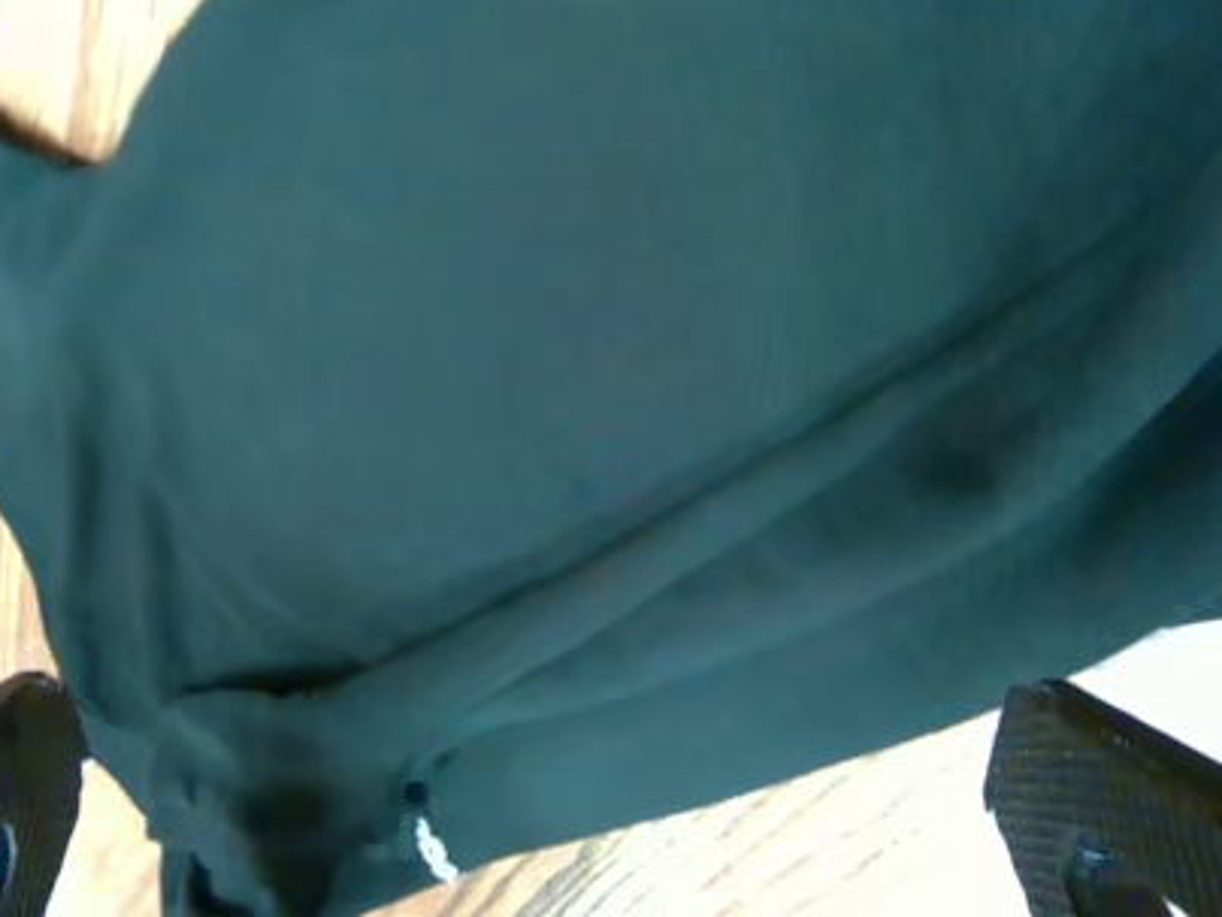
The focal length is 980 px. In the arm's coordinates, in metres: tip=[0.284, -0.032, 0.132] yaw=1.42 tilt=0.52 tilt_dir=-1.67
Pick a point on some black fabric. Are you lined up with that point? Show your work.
Black fabric: pixel (763, 295)
Spot straight below the gripper: (874, 278)
Offset right in the picture: about -0.023 m
Offset up in the picture: about -0.009 m
Picture right, in the arm's axes = (cos(yaw), sin(yaw)) = (cos(1.42), sin(1.42)) = (0.150, 0.989)
Picture up, in the arm's axes = (-sin(yaw), cos(yaw)) = (-0.989, 0.150)
Move = offset right * picture right + offset up * picture up = -0.023 * (0.150, 0.989) + (-0.009) * (-0.989, 0.150) = (0.005, -0.024) m
Goal = tip + move = (0.284, -0.032) + (0.005, -0.024) = (0.289, -0.056) m
Length of the move = sqrt(0.005^2 + (-0.024)^2) = 0.025 m
Lined up (within 0.02 m)? 0.025 >= 0.02, so no
